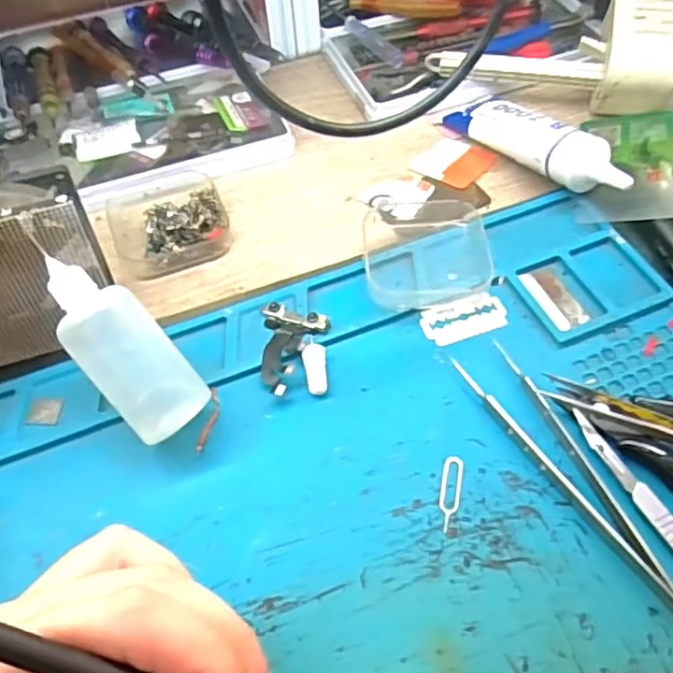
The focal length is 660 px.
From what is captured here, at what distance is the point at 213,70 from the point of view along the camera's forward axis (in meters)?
0.45

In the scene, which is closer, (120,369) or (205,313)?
(120,369)

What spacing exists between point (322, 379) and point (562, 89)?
0.904 ft

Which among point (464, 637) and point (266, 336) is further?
point (266, 336)

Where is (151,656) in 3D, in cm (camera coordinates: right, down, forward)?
(-4.8, 8.2, 16.9)

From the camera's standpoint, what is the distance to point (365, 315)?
32.5 centimetres

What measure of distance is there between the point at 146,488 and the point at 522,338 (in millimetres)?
185

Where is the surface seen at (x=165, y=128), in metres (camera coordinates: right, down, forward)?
(-0.109, -0.133, 0.418)

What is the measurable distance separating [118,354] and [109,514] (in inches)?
2.62

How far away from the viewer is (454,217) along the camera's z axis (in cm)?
37.2

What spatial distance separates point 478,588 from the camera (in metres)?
0.25

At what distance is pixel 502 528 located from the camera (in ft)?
0.86

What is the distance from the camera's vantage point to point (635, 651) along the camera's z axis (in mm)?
234

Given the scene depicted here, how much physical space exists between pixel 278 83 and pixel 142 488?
0.973 feet

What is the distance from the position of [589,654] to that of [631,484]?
69 mm

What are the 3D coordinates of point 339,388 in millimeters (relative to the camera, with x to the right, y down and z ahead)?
(2, 24, 303)

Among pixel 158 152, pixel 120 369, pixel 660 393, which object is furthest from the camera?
pixel 158 152

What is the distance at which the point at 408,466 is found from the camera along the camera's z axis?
0.28 m

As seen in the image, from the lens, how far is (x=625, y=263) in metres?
0.34

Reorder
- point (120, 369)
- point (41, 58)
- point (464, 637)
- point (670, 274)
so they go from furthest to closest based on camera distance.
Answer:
point (41, 58)
point (670, 274)
point (120, 369)
point (464, 637)

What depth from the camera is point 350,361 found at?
31.0cm

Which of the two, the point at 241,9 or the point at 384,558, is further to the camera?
the point at 241,9

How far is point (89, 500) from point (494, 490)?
0.17 m
